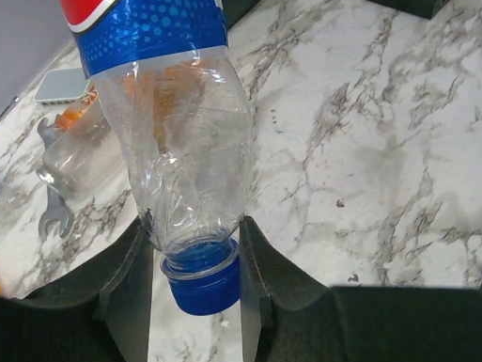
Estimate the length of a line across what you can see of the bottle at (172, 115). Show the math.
Physical size ≈ 4.0 cm
Endpoints: (117, 135), (243, 90)
Apparent size = sqrt((243 - 117)^2 + (135 - 90)^2) = 134 px
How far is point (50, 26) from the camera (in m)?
0.670
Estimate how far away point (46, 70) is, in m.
0.679
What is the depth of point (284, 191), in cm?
41.9
